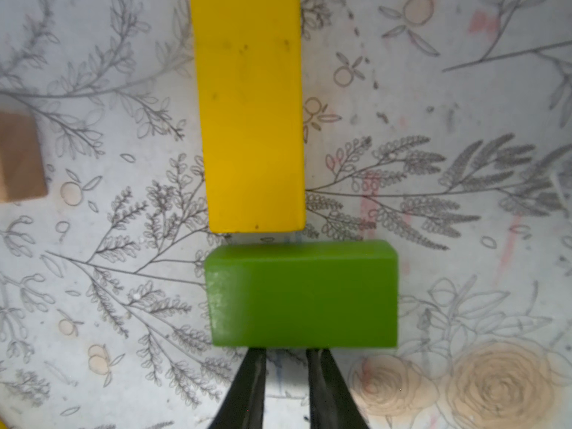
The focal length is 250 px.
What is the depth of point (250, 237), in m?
0.092
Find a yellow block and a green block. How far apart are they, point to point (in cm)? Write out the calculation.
Yellow block: pixel (246, 16), depth ≈ 6.7 cm
Green block: pixel (303, 294), depth ≈ 7.7 cm
Offset across the image ≈ 7.4 cm
Depth offset = 7.7 - 6.7 = 1.0 cm
Total distance = √(offset across the image² + depth offset²) = √(7.4² + 1.0²) = 7.5 cm
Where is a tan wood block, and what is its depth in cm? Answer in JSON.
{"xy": [4, 178], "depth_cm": 8.3}
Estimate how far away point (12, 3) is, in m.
0.087
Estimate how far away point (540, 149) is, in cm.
7.9
